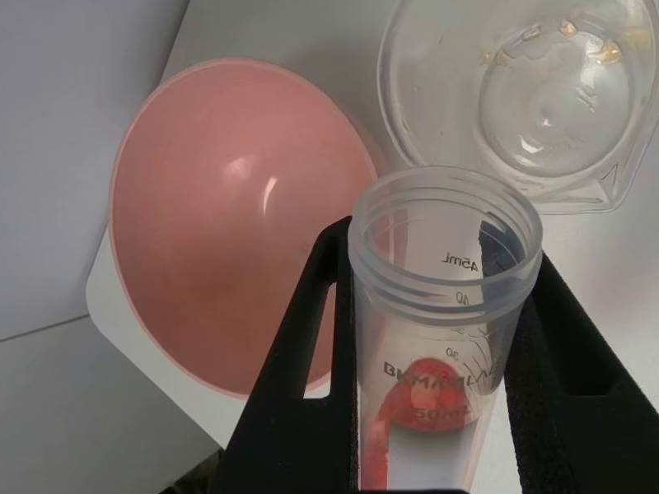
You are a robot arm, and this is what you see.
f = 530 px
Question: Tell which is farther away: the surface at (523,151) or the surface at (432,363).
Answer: the surface at (523,151)

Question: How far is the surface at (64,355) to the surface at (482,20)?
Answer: 15.4 inches

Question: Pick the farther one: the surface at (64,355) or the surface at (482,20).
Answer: the surface at (64,355)

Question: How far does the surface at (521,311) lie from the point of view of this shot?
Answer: 3.7 inches

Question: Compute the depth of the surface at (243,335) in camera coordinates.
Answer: 11.2 inches

